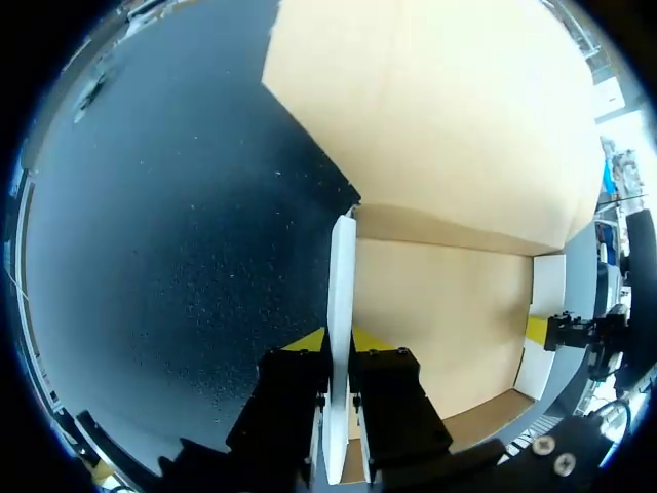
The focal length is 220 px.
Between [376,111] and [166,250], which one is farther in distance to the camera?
[376,111]

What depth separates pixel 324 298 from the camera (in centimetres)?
11.0

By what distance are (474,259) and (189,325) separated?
189 mm

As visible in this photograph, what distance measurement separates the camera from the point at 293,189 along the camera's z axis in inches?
4.31

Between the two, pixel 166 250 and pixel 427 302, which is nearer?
pixel 166 250

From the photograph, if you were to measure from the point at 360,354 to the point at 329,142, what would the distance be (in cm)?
11.3

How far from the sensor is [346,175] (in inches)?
4.56

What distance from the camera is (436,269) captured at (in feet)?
0.420

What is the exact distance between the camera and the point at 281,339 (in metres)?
0.105

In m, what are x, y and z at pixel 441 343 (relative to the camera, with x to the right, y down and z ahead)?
(0.069, 0.060, 0.124)

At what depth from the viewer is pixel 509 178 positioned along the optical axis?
147mm

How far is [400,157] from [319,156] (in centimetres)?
5.1

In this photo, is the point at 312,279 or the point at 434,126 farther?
the point at 434,126

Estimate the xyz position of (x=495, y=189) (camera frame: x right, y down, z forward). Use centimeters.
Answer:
(13.1, -5.4, 14.0)

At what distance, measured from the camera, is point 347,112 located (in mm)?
118

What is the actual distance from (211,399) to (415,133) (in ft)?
0.723

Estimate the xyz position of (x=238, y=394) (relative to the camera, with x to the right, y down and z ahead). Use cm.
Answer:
(-5.9, 8.3, 9.8)

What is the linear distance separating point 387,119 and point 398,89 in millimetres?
39

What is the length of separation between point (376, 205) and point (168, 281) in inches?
5.01

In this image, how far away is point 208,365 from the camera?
0.313 feet

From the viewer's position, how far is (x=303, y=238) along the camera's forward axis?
0.358ft
